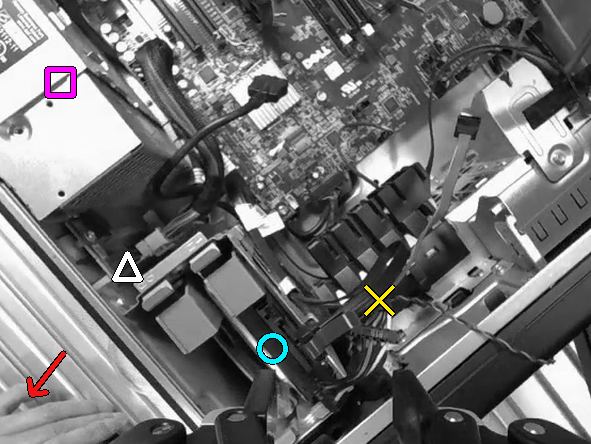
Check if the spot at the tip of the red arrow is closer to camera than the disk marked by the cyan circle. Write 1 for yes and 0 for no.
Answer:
0
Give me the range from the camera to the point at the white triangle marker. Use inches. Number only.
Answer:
9.3
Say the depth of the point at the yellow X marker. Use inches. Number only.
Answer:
7.9
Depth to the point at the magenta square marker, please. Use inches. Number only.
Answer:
7.9
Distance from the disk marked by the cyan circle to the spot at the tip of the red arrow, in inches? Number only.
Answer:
9.8
